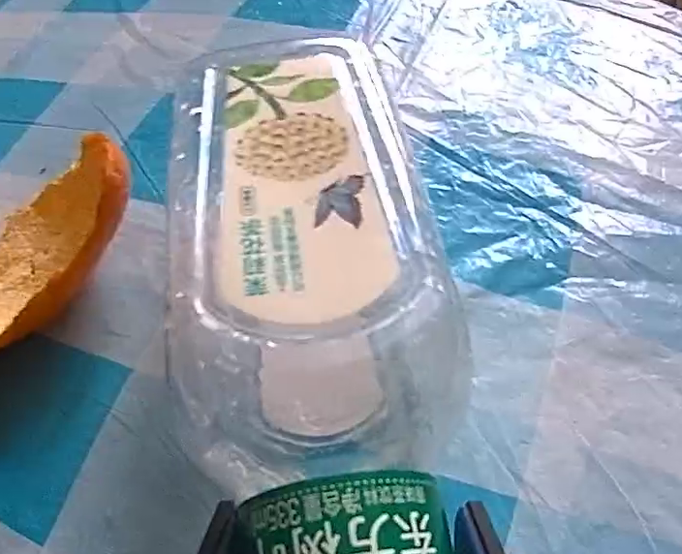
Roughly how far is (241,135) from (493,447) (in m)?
0.09

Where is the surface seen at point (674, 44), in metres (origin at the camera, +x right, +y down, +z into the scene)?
(0.157, -0.119, 0.240)

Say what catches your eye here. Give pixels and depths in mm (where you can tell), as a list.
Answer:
- empty clear plastic bottle (314, 268)
- peel (4, 278): 161 mm

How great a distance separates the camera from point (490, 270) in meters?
0.17

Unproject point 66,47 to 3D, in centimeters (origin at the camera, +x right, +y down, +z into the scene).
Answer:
(-13.4, -11.8, 25.8)

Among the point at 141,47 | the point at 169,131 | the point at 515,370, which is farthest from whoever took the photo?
the point at 141,47

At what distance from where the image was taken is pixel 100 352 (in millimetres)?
161

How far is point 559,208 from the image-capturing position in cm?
18.2

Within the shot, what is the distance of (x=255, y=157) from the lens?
122mm

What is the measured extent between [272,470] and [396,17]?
0.697 feet

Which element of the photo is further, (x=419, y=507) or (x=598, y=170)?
(x=598, y=170)

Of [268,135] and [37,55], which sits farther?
[37,55]

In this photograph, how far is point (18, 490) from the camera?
5.41 inches

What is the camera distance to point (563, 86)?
0.22 metres

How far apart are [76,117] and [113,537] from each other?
0.17 metres

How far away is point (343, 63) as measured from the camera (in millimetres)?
137

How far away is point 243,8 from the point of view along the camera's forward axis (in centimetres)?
26.1

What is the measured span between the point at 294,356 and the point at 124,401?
7.5 centimetres
